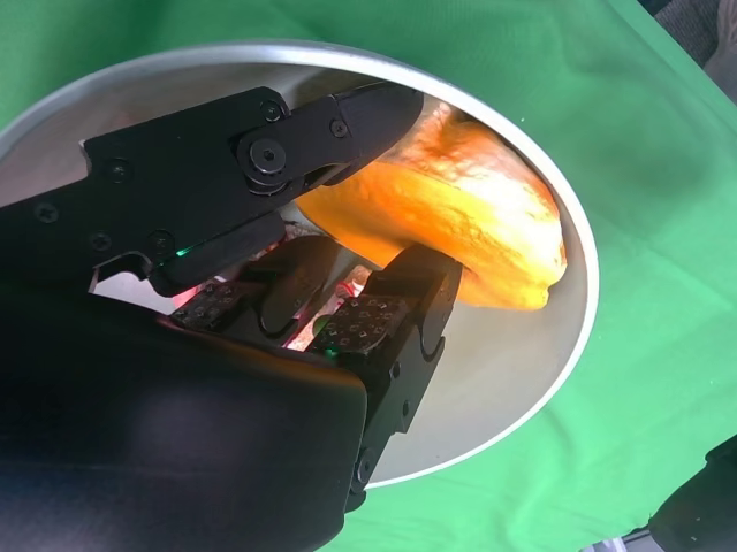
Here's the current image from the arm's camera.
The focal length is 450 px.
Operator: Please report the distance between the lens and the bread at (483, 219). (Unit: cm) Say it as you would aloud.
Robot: Thirteen centimetres
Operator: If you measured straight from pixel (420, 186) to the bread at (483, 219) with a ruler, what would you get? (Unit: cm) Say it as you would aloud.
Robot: Two centimetres
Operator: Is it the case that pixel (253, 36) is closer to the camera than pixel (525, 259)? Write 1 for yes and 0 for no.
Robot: 0
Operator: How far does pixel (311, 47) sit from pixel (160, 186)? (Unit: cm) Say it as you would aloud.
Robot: Four centimetres
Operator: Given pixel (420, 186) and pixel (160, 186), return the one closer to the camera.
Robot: Pixel (160, 186)
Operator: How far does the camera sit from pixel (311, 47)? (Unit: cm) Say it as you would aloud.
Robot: Nine centimetres
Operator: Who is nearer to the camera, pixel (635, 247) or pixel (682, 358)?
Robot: Pixel (635, 247)
